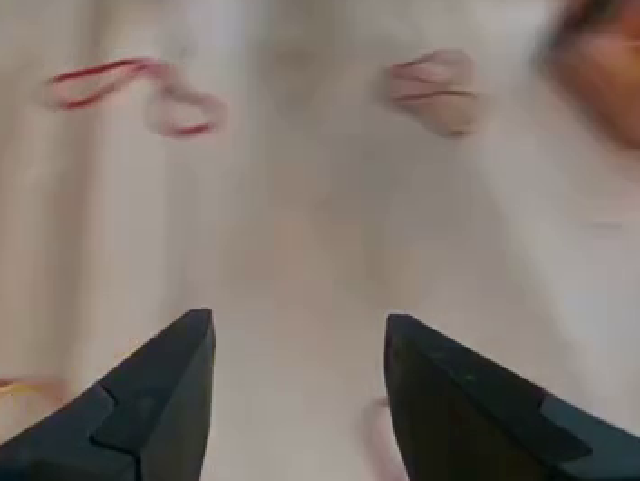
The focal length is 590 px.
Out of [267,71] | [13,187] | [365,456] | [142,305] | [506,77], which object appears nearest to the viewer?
[365,456]

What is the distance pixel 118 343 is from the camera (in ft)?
0.826

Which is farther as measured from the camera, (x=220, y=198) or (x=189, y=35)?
(x=189, y=35)

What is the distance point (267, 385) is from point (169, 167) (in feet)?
0.461

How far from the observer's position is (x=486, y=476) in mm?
73

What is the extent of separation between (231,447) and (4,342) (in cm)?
10.8

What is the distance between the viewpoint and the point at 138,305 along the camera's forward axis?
0.266 metres

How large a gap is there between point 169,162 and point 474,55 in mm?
267

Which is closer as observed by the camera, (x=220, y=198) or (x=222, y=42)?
(x=220, y=198)

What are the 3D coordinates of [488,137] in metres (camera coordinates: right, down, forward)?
(0.110, -0.069, 0.405)

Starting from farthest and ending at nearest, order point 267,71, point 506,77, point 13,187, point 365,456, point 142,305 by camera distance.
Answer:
point 506,77 > point 267,71 > point 13,187 > point 142,305 > point 365,456

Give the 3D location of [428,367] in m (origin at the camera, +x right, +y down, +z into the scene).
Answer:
(0.015, 0.018, 0.088)

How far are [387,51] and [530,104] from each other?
110 millimetres

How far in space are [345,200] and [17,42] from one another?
0.246 metres

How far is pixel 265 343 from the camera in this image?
26.9cm

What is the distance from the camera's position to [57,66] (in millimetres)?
365

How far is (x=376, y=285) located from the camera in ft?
0.999

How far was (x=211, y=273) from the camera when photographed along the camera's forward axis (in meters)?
0.287

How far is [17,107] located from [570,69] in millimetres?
390

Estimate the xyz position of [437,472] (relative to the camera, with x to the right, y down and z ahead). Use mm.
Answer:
(16, 33, 86)

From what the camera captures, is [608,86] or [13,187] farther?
[608,86]

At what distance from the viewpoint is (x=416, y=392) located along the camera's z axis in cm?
9.2

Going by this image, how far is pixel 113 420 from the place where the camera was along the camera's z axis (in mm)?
62
